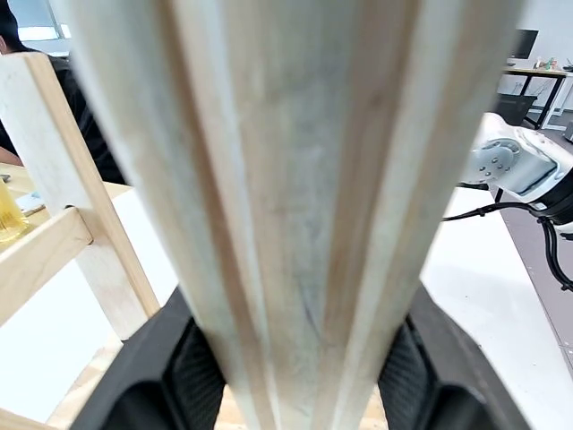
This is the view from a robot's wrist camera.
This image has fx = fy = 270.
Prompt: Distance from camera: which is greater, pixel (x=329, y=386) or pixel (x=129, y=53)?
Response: pixel (x=329, y=386)

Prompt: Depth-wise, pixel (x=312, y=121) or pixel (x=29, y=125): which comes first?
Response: pixel (x=312, y=121)

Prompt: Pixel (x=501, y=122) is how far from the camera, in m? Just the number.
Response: 0.26

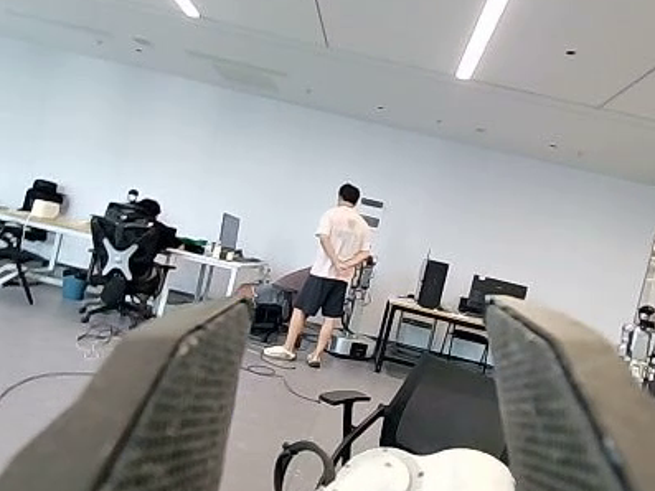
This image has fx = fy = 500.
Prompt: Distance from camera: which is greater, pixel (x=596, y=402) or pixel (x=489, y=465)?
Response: pixel (x=489, y=465)

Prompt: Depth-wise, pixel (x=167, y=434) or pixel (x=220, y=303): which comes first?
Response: pixel (x=167, y=434)

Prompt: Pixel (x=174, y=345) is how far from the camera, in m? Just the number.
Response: 0.07

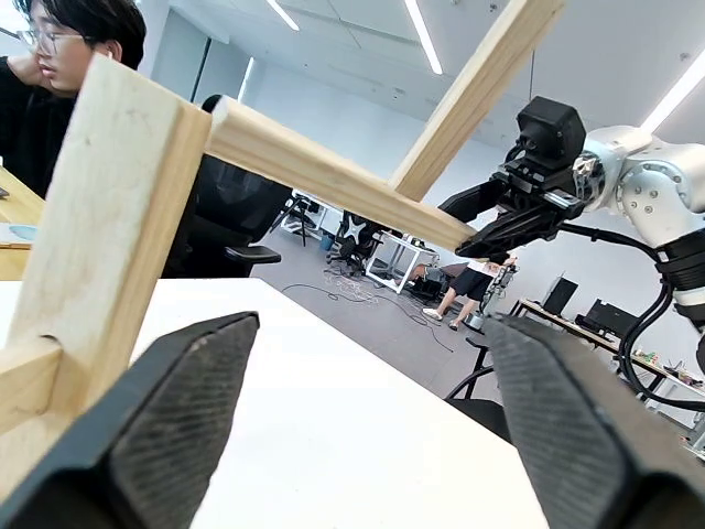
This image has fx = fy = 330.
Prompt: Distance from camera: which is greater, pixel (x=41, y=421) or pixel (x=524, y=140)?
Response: pixel (x=524, y=140)

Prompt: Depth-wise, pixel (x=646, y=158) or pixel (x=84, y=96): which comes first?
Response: pixel (x=84, y=96)

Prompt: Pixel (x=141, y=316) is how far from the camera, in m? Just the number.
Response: 0.13

